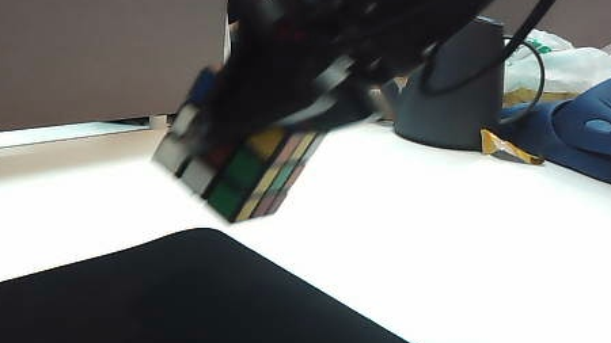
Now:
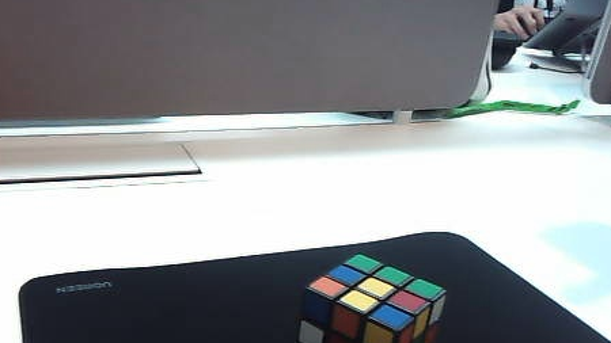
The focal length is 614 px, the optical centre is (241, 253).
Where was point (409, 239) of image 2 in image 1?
[168, 239]
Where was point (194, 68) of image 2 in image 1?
out of view
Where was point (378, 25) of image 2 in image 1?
[119, 34]
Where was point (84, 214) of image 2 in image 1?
out of view
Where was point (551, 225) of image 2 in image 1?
[296, 208]
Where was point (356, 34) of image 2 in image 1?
[98, 44]
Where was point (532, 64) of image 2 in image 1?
hidden
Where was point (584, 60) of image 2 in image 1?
hidden
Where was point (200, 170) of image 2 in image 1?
out of view
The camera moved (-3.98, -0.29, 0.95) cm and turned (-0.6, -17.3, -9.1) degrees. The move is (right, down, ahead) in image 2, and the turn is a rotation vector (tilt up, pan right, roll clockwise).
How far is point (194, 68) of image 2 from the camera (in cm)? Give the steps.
Same point in image 1: out of view, so can't triangulate
Estimated depth ~ 69.3 cm
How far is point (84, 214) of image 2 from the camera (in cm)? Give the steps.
Same point in image 1: out of view, so can't triangulate
Estimated depth ~ 51.9 cm
